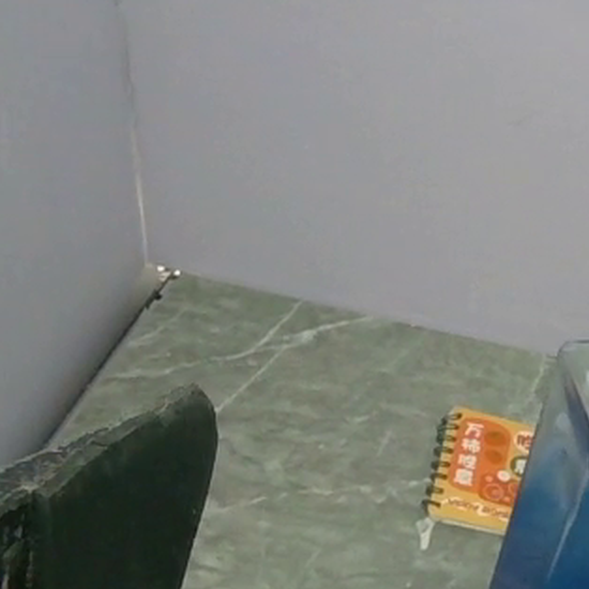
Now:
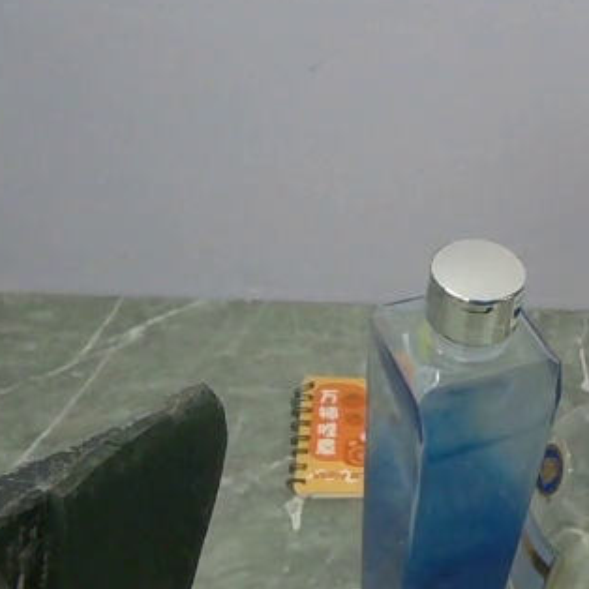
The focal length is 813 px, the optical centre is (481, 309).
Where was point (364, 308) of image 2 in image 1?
[518, 352]
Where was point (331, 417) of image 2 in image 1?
[472, 449]
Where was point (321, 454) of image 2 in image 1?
[458, 483]
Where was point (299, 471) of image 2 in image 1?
[435, 494]
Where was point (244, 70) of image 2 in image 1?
[458, 115]
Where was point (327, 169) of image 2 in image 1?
[512, 217]
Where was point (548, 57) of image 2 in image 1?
out of view
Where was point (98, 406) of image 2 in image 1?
[265, 395]
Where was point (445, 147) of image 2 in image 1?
out of view
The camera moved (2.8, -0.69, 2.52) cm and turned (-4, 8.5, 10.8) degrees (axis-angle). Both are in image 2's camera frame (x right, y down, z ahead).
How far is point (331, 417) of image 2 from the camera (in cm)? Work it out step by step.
Match in image 1: (472, 449)
Lens distortion: small
Without the rotation = (472, 449) rotated by (4, -8.5, -10.8) degrees = (373, 403)
Shift in x = 373 - 331 = 42 px
Pixels from centre = 373 - 481 = -108 px
Depth = (focal length · move right - pixels from centre · move ahead) / shift = (813 · 2.8 - (-108) · 2.52) / 42 = (2276.4 - (-272.16)) / 42 = 2548.56 / 42 = 60.7 cm
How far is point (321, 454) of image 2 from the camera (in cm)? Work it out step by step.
Match in image 1: (458, 483)
Lens distortion: small
Without the rotation = (458, 483) rotated by (4, -8.5, -10.8) degrees = (366, 439)
Shift in x = 366 - 321 = 45 px
Pixels from centre = 366 - 481 = -115 px
Depth = (focal length · move right - pixels from centre · move ahead) / shift = (813 · 2.8 - (-115) · 2.52) / 45 = (2276.4 - (-289.8)) / 45 = 2566.2 / 45 = 57.0 cm
